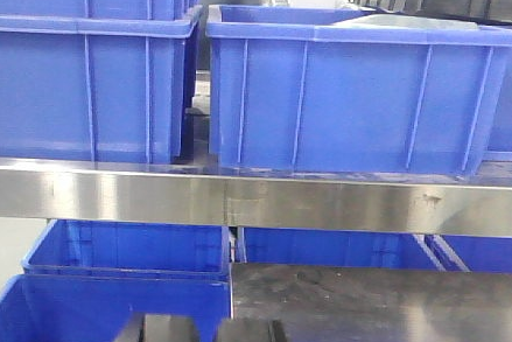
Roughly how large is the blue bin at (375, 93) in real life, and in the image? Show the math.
Actual size ≈ 31.9 cm
Edges: (212, 87), (496, 98)
Apparent size = √((496 − 212)² + (98 − 87)²) = 284 px
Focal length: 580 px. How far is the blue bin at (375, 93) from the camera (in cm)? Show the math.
Distance = focal length × actual size / apparent size = 580 × 31.9 / 284 = 65.1 cm
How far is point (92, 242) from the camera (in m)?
1.46
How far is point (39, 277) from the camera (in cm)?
112.1
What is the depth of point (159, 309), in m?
1.15
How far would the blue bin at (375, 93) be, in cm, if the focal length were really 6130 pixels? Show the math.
Distance = focal length × actual size / apparent size = 6130 × 31.9 / 284 = 688.5 cm
